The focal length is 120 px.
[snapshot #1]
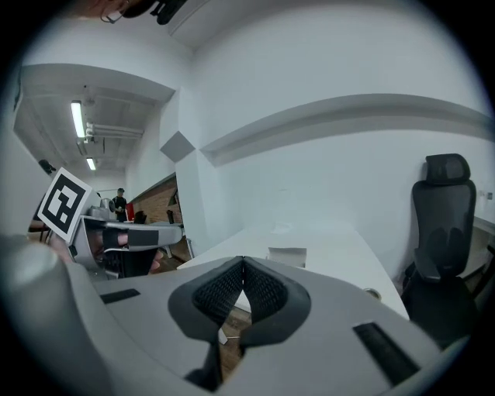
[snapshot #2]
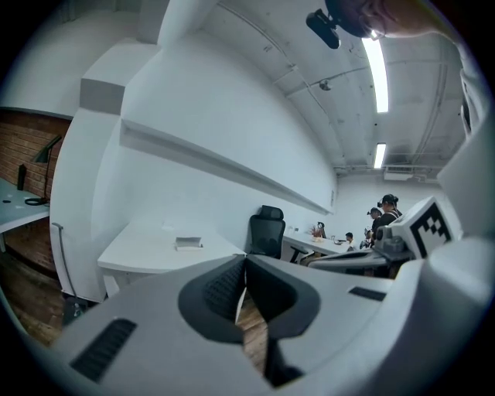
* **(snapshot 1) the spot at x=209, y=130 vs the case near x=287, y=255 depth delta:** 38 centimeters
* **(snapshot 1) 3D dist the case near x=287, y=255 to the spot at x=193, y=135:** 106 centimeters
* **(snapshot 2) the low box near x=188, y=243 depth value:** 67 centimeters
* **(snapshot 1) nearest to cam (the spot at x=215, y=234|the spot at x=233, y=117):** The spot at x=233, y=117
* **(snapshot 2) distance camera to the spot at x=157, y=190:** 80 centimeters
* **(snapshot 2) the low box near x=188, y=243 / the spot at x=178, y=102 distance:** 106 centimeters
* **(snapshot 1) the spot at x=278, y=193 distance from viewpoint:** 78 centimeters
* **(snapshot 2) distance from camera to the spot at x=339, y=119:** 201 centimeters
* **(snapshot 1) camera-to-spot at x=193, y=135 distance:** 85 centimeters
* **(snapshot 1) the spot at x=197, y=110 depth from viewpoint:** 86 centimeters
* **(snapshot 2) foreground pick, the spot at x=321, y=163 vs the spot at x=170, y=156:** The spot at x=170, y=156
